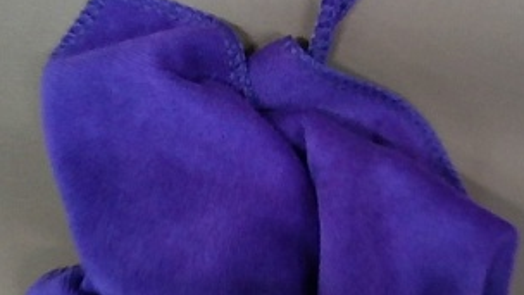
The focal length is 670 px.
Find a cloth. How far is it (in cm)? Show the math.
Position in the image: (288, 287)
Edges: (71, 230), (511, 264)
Size in the image = sqrt((511 - 71)**2 + (264 - 230)**2) = 441 px
True size ~ 14.8 cm
Depth = focal length * true size / size in the image = 670 * 14.8 / 441 = 22.5 cm
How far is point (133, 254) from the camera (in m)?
0.21
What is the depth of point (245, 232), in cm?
20.7
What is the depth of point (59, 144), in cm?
21.7
